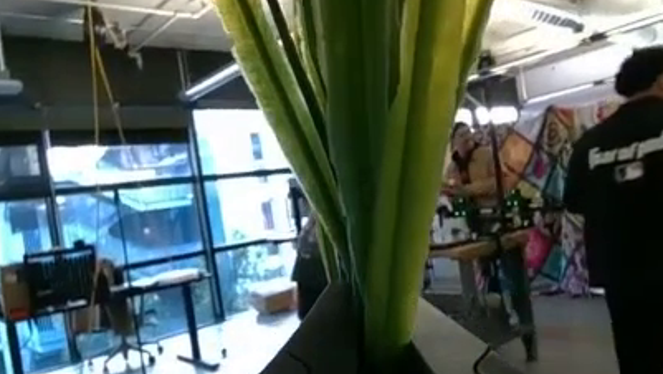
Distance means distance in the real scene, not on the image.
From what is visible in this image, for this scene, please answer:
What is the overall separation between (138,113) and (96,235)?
1.154 meters

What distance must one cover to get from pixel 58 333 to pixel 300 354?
184.61 inches

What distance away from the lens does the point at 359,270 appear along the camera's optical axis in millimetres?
92

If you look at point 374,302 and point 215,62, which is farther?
point 215,62

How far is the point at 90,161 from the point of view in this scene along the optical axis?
15.173 ft

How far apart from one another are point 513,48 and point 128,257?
4057 mm

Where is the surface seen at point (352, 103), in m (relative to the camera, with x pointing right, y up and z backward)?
(0.003, 0.013, -0.088)

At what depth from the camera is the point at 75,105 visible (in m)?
4.604

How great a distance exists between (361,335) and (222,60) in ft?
18.085

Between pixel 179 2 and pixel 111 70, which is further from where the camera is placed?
pixel 111 70

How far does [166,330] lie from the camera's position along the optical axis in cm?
458.8

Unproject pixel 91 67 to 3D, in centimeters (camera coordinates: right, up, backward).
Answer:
(-209.8, 104.4, -473.3)

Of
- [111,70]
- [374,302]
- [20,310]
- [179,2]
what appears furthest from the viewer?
[111,70]

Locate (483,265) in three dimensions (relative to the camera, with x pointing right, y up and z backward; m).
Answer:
(0.959, -0.498, -3.372)

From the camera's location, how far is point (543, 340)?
378.6cm

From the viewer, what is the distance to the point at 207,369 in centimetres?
398.9

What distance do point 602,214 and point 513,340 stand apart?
1.902 m

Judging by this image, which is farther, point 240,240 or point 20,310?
point 240,240

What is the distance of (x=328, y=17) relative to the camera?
8.7cm

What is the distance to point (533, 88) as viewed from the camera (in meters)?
5.209

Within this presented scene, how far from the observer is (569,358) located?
3354 mm

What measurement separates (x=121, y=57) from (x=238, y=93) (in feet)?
3.665

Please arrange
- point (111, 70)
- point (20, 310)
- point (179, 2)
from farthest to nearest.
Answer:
point (111, 70), point (179, 2), point (20, 310)
